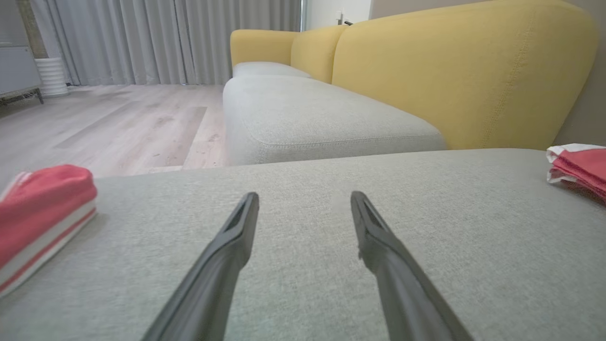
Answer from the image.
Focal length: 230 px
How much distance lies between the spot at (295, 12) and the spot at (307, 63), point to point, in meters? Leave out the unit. 1.70
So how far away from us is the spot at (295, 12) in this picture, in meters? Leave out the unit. 3.03
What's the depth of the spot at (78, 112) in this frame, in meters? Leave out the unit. 1.75
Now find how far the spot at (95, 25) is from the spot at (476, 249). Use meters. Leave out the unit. 3.94
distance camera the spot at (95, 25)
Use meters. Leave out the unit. 2.53
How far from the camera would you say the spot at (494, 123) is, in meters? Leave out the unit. 0.57
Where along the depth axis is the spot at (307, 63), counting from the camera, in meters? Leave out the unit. 1.92
